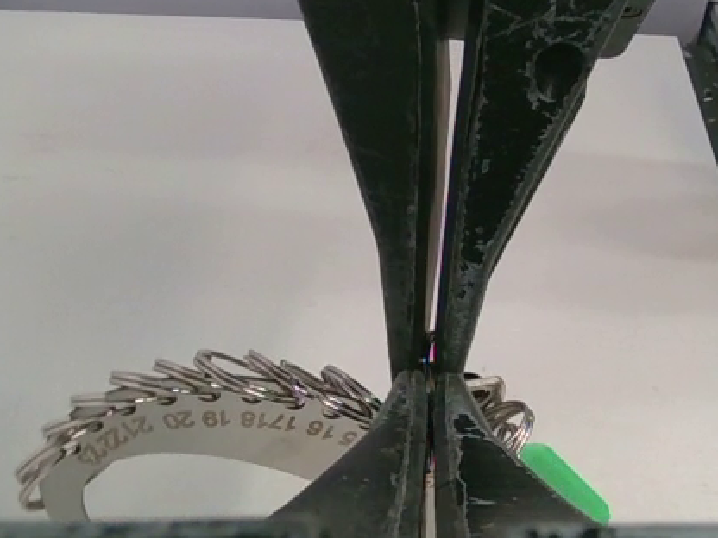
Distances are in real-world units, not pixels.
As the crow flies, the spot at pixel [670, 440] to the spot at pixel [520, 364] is 75 mm.
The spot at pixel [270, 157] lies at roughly 490 mm from the camera.
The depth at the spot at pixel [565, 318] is 362 mm.
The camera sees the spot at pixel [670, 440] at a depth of 303 mm.
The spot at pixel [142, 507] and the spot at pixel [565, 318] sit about 210 mm from each other.
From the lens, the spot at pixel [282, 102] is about 544 mm away.
